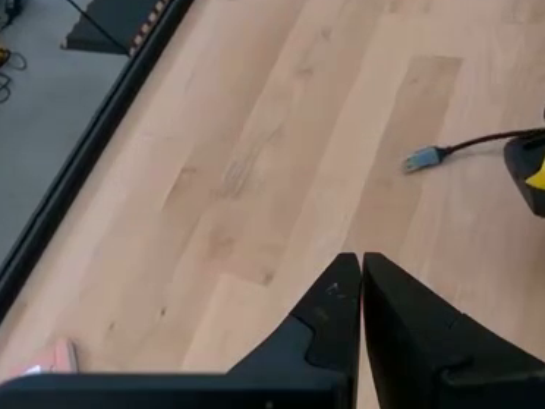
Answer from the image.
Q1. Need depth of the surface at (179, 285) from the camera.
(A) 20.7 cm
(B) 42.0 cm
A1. (B) 42.0 cm

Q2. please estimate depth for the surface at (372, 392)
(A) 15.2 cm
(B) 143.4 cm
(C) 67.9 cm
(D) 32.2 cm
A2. (D) 32.2 cm

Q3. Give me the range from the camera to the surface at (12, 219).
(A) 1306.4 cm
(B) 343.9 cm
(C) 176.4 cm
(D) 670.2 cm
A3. (C) 176.4 cm

